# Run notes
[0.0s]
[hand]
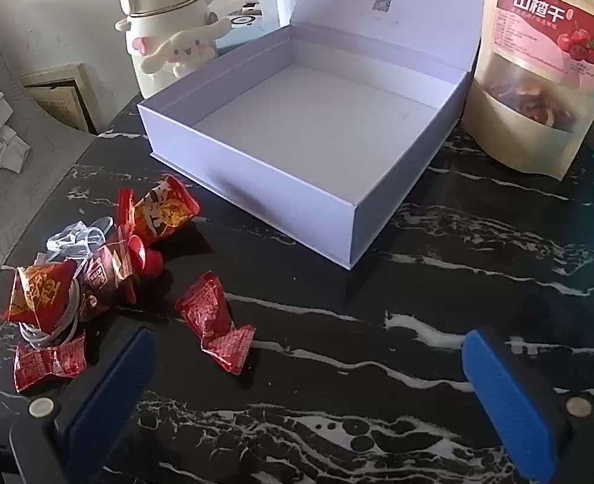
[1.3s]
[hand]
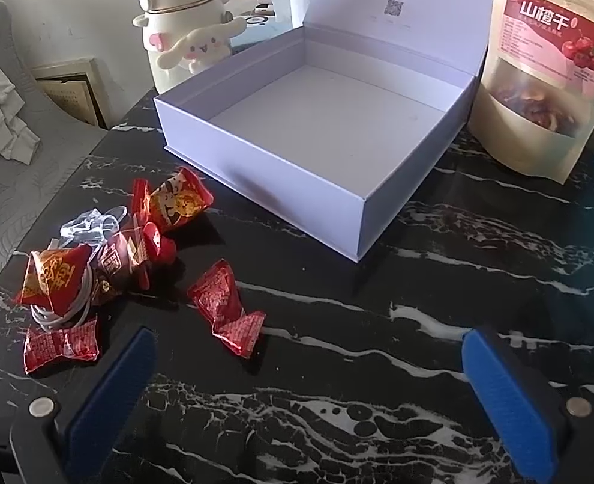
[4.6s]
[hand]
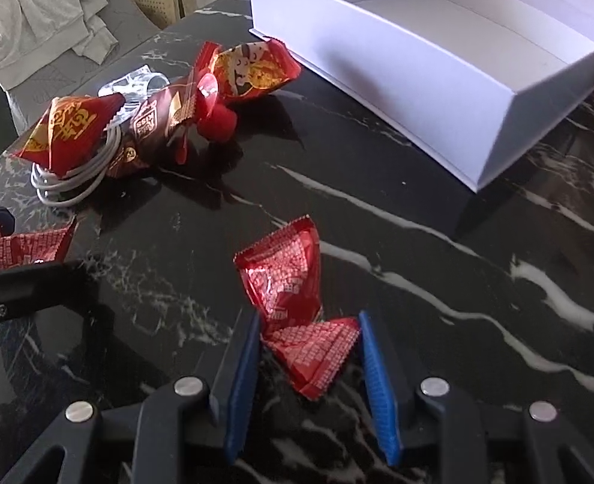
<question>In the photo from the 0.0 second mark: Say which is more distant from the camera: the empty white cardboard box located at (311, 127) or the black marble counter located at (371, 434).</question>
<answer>empty white cardboard box</answer>
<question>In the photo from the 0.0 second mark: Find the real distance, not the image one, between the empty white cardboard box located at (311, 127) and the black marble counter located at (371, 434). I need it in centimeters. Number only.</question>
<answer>27.0</answer>
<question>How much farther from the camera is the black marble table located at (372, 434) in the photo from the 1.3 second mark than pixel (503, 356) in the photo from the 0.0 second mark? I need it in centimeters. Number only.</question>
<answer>9.7</answer>
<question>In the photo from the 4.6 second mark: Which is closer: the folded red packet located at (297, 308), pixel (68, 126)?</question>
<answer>folded red packet located at (297, 308)</answer>
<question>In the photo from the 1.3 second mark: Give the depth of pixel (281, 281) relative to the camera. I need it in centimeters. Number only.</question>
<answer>25.0</answer>
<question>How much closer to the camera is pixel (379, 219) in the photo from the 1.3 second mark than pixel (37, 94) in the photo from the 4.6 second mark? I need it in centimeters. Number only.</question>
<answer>36.8</answer>
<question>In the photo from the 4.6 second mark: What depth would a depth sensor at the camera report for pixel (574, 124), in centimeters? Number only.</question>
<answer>19.9</answer>
